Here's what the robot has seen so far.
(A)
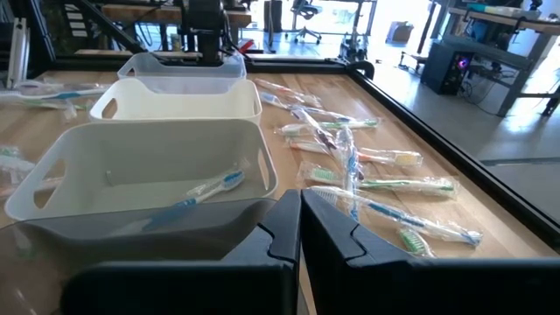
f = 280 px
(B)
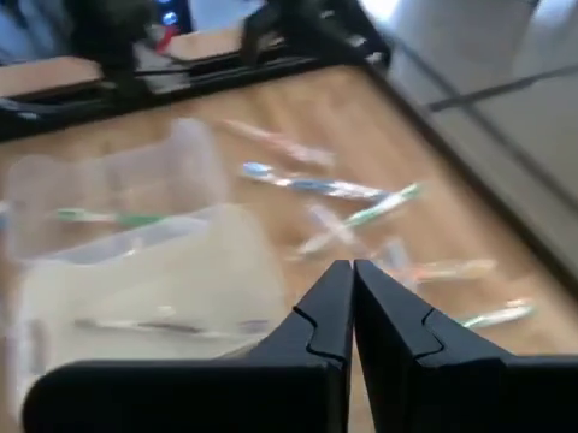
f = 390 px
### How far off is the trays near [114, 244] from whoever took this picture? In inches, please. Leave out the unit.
15.0

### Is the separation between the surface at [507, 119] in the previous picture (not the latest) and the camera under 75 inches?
nope

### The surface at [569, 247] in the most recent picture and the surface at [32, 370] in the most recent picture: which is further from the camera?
surface at [569, 247] in the most recent picture

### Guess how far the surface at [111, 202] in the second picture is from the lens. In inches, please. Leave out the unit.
19.1

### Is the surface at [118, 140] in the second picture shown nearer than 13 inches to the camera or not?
nope

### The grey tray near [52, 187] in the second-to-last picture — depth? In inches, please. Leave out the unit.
10.8

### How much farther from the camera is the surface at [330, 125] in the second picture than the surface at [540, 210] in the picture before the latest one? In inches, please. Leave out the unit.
9.5

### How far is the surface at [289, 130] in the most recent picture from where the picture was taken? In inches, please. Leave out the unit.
22.3

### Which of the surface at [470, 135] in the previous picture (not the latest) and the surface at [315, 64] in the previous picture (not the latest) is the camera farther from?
surface at [470, 135] in the previous picture (not the latest)

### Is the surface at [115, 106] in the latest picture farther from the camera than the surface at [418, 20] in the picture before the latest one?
nope

